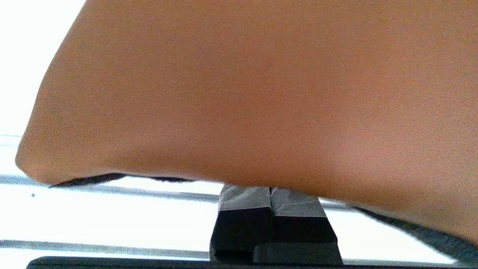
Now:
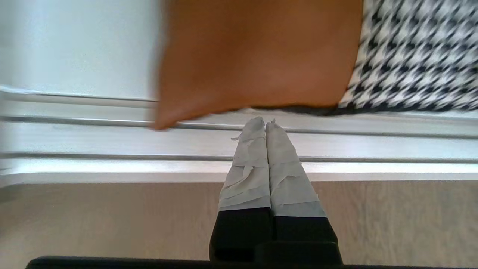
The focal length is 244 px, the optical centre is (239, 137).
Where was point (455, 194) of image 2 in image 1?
out of view
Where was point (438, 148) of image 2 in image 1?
out of view
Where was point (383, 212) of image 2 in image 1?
out of view
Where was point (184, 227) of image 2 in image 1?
out of view
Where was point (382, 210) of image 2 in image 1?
out of view
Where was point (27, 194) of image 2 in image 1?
out of view
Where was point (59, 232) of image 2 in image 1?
out of view
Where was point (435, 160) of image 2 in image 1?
out of view
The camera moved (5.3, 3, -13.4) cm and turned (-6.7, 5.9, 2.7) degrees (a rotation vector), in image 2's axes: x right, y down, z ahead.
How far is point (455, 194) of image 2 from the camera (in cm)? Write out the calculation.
In image 1: out of view, so can't triangulate
Estimated depth ~ 50.1 cm
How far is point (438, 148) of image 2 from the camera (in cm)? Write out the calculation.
In image 1: out of view, so can't triangulate
Estimated depth ~ 40.9 cm
